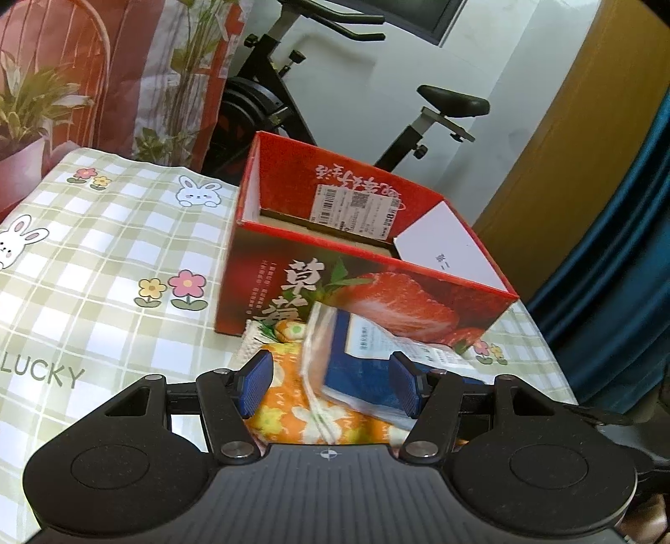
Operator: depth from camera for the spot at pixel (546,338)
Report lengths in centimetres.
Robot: ~83.6 centimetres.
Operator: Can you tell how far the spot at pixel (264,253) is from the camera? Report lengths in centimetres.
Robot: ~23.1 centimetres.
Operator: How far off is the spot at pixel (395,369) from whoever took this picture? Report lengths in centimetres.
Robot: ~13.1 centimetres.
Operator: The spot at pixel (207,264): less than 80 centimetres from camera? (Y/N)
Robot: Y.
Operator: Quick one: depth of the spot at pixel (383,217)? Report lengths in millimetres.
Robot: ~485 millimetres.
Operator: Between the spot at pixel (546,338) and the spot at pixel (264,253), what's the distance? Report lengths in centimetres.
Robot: ~99.5 centimetres.
